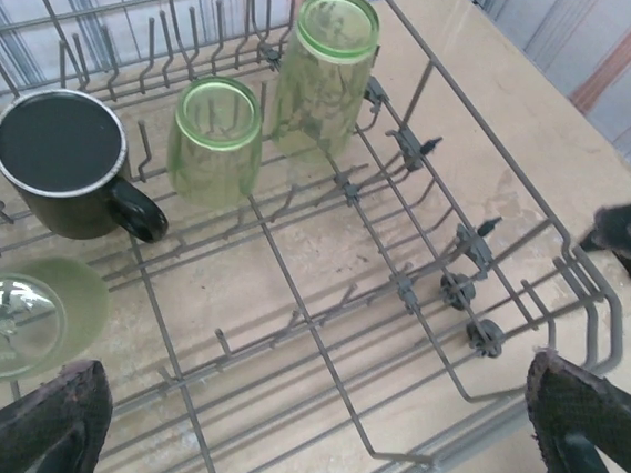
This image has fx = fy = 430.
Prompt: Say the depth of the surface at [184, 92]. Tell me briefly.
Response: 317 mm, roughly.

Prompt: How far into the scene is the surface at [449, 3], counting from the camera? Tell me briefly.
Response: It's roughly 620 mm from the lens.

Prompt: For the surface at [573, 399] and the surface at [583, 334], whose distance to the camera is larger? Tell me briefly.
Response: The surface at [583, 334].

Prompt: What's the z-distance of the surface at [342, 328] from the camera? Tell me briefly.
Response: Approximately 391 mm.

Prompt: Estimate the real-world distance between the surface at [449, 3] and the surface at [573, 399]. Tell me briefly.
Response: ~671 mm

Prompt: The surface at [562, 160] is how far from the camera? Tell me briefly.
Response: It's 510 mm away.

